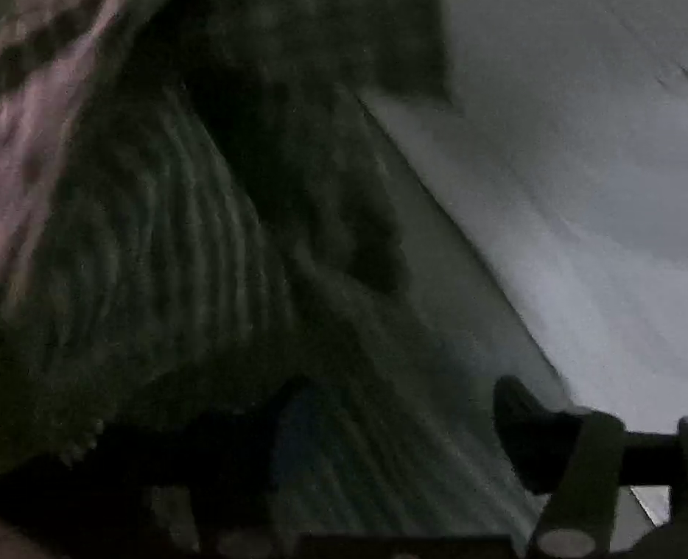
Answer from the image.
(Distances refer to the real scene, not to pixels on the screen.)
| the spot at (678, 49) / the spot at (545, 349) distance | 37 cm |
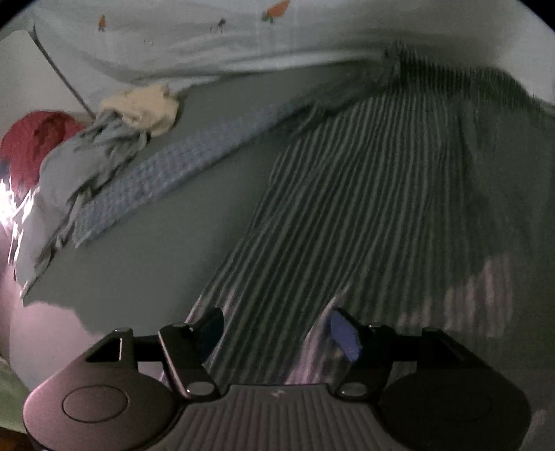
| the spot at (179, 209) / the spot at (130, 103) distance | 32 cm |
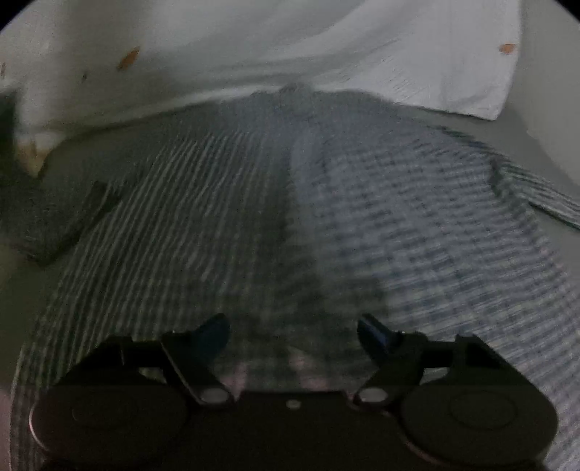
| the spot at (196, 422) / the spot at (423, 258) distance | 20 cm |
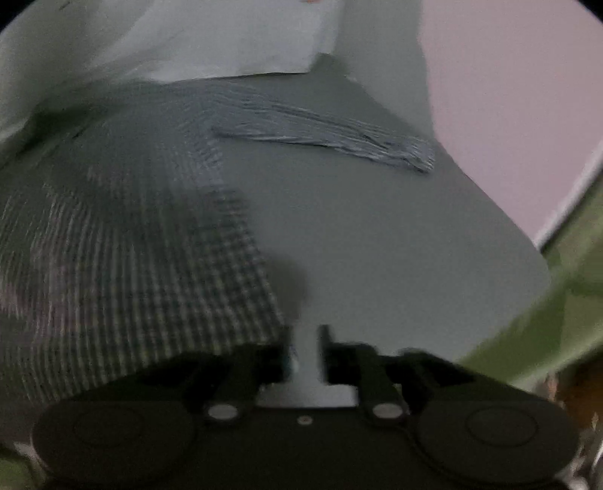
| the spot at (450, 136) / the spot at (517, 114) distance | 13 cm |
